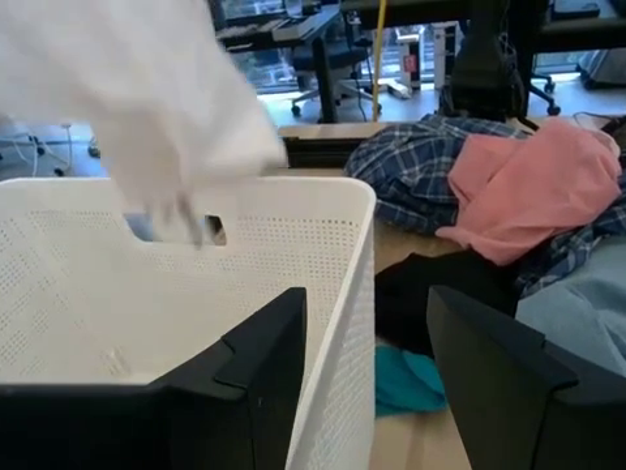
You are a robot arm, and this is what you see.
Identify the one closer to the camera: the spot at pixel [63, 290] or the spot at pixel [531, 448].
[1] the spot at pixel [531, 448] [2] the spot at pixel [63, 290]
Answer: 1
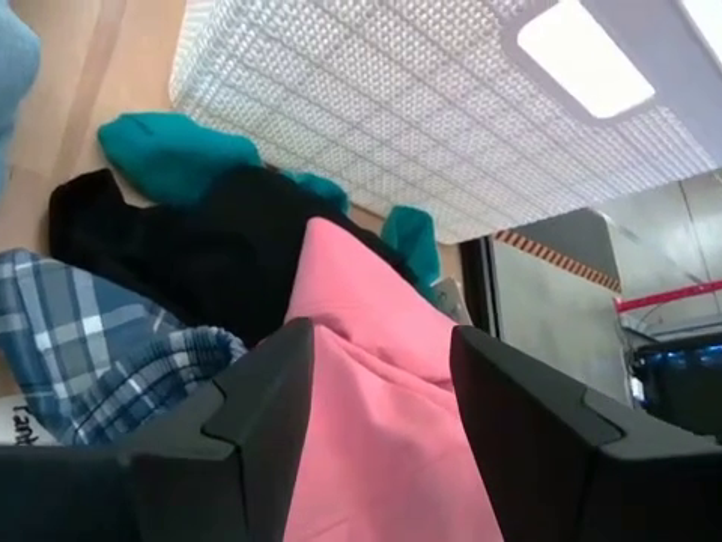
Identify the one closer to the camera: the spot at pixel [277, 398] or the spot at pixel [546, 301].
[1] the spot at pixel [277, 398] [2] the spot at pixel [546, 301]
Answer: 1
